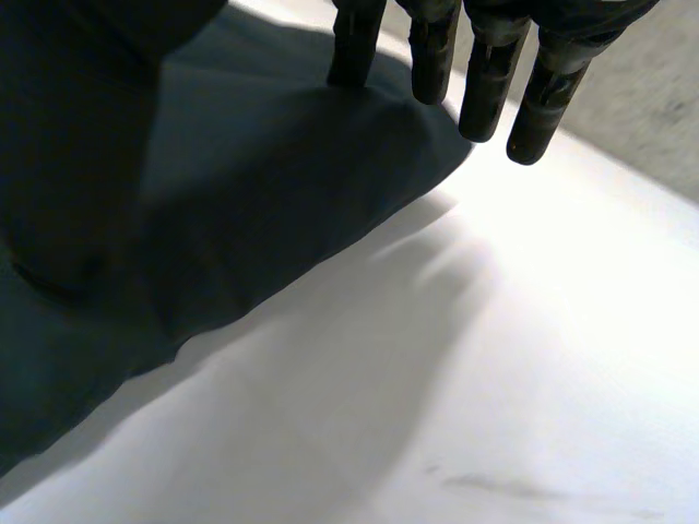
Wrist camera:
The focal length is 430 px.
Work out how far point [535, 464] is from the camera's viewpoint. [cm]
15 cm
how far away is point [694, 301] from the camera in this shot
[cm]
28 cm
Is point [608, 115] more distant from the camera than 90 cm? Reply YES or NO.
NO
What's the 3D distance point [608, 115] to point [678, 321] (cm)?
35 cm
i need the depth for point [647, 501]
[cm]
15 cm
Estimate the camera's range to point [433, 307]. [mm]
190 mm
